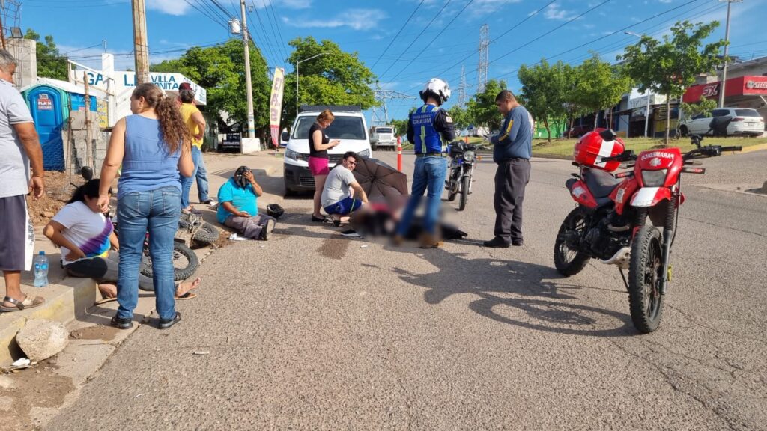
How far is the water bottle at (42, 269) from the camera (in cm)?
404.7
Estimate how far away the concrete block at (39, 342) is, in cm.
320.7
